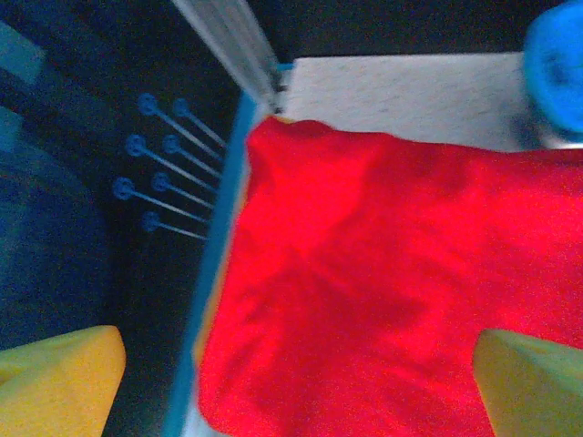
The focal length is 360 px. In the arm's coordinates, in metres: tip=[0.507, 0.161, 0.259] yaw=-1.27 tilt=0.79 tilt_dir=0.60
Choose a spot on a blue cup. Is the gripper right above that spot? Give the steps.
Blue cup: at (556, 69)
Going straight down, the gripper lands at: (353, 333)
Offset right in the picture: about 0.133 m
Offset up in the picture: about 0.164 m
Picture right, in the arm's axes = (cos(yaw), sin(yaw)) = (cos(-1.27), sin(-1.27)) = (0.296, -0.955)
Picture up, in the arm's axes = (-sin(yaw), cos(yaw)) = (0.955, 0.296)
Move = offset right * picture right + offset up * picture up = 0.133 * (0.296, -0.955) + 0.164 * (0.955, 0.296) = (0.196, -0.078) m
Goal = tip + move = (0.507, 0.161) + (0.196, -0.078) = (0.703, 0.083) m
Length of the move = sqrt(0.196^2 + (-0.078)^2) = 0.211 m
Lined up (within 0.02 m)? 0.211 >= 0.02, so no
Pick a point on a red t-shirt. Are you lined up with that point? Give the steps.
Red t-shirt: at (383, 282)
Going straight down, the gripper lands at: (353, 333)
Offset right in the picture: about 0.017 m
Offset up in the picture: about 0.027 m
Picture right, in the arm's axes = (cos(yaw), sin(yaw)) = (cos(-1.27), sin(-1.27)) = (0.296, -0.955)
Picture up, in the arm's axes = (-sin(yaw), cos(yaw)) = (0.955, 0.296)
Move = offset right * picture right + offset up * picture up = 0.017 * (0.296, -0.955) + 0.027 * (0.955, 0.296) = (0.031, -0.008) m
Goal = tip + move = (0.507, 0.161) + (0.031, -0.008) = (0.538, 0.153) m
Length of the move = sqrt(0.031^2 + (-0.008)^2) = 0.032 m
Lined up (within 0.02 m)? 0.032 >= 0.02, so no
